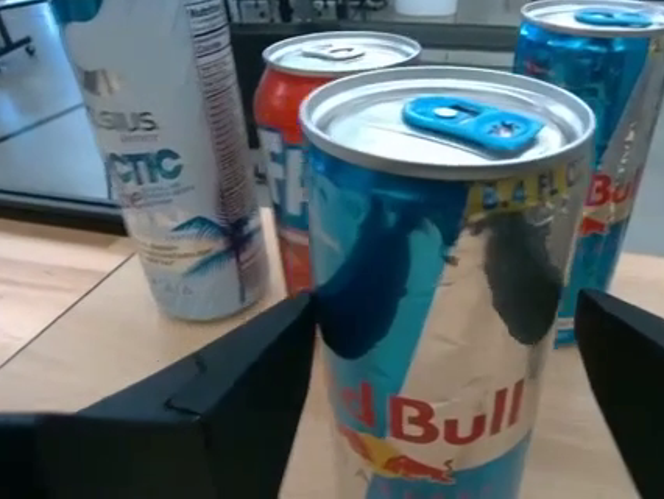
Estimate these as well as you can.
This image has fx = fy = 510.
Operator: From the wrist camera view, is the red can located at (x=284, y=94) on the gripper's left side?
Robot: Yes
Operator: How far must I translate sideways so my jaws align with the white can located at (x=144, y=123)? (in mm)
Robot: Roughly 105 millimeters to the left.
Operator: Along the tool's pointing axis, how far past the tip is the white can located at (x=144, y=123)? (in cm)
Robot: 8.7 centimeters in the pointing direction.
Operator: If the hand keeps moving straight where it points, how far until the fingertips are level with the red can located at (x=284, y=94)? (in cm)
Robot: 7.4 centimeters along the approach axis.
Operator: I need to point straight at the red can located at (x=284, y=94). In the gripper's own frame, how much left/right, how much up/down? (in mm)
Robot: Move 50 millimeters to the left and 36 millimeters up.
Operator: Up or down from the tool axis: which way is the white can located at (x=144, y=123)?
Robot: It's up.
